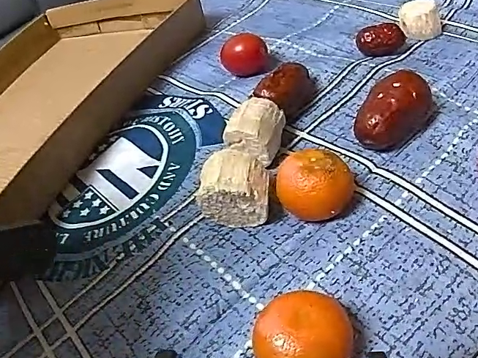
Prompt: How wide is the small orange at x=315, y=182 where the fingers would close on it, in cm? Say it as you would aloud.
Response: Three centimetres.

Prompt: For my lab report, what is the width of the pale cylinder chunk at x=233, y=179, in cm? Say it as you would aloud.
Response: Three centimetres.

Prompt: Based on this photo, what's the distance between the pale cylinder chunk at x=233, y=179 and the small orange at x=315, y=182, in cm? Say it as you would aloud.
Response: Three centimetres.

